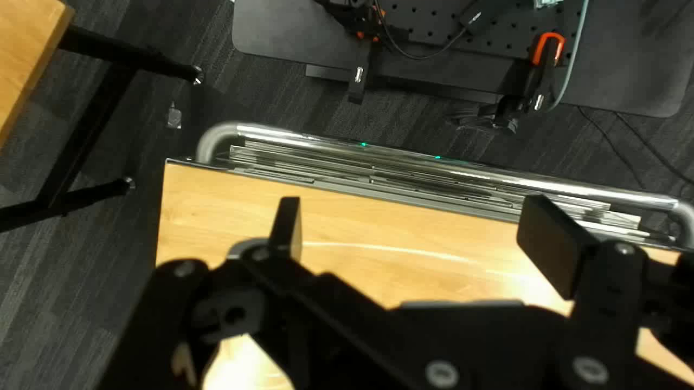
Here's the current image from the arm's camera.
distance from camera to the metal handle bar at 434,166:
0.50 m
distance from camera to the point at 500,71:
0.49 m
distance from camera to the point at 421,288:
0.50 m
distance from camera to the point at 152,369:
0.07 m
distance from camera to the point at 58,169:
1.01 m
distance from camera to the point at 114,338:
1.56 m
